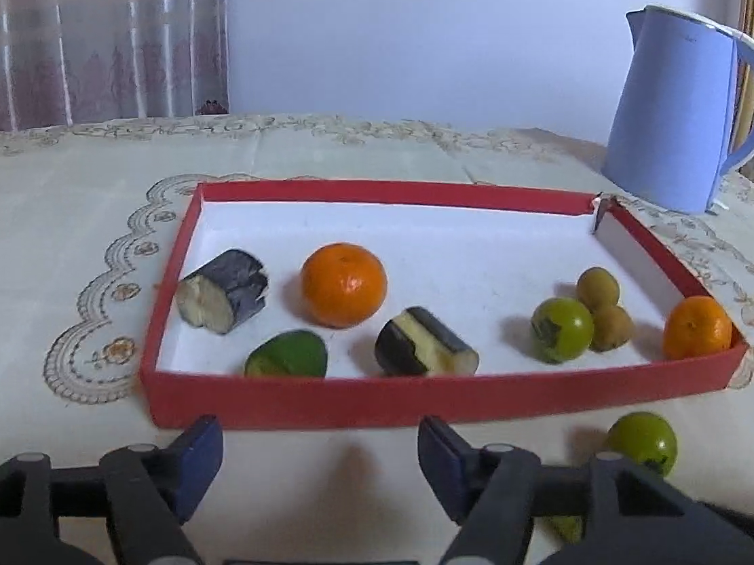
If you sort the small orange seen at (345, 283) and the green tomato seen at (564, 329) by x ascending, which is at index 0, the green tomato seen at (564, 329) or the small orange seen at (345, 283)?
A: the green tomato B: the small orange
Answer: B
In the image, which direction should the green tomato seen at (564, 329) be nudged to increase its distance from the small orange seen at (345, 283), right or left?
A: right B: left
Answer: A
